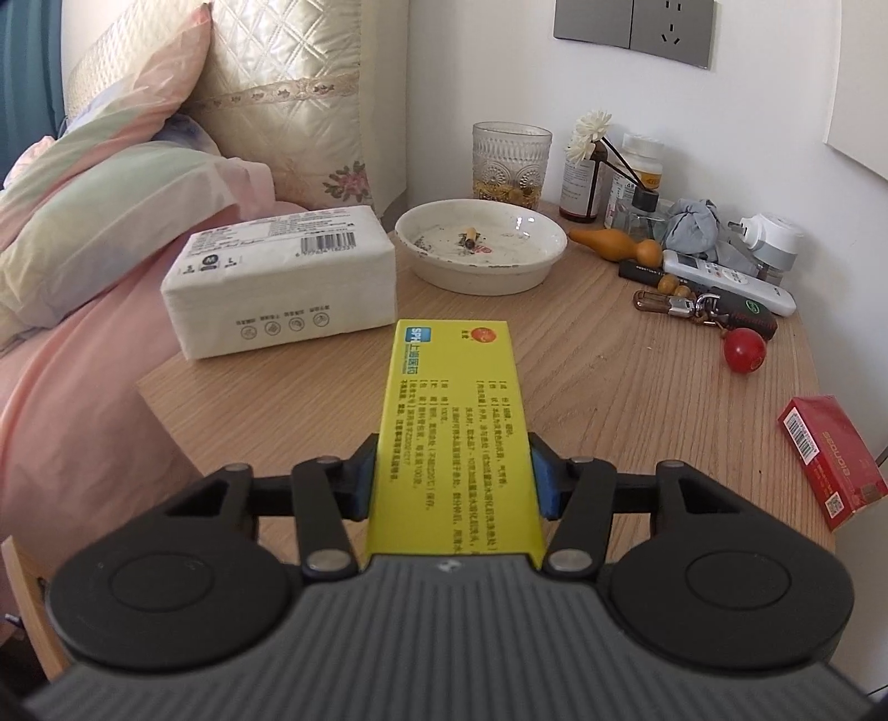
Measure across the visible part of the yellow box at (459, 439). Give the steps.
Actual span ≈ 4.3 cm
Opposite edges: (380, 434), (528, 444)
Apparent span = √((528 − 380)² + (444 − 434)²) = 148 px
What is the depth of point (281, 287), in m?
0.207
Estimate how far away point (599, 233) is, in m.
0.334
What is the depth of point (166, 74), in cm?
38.7
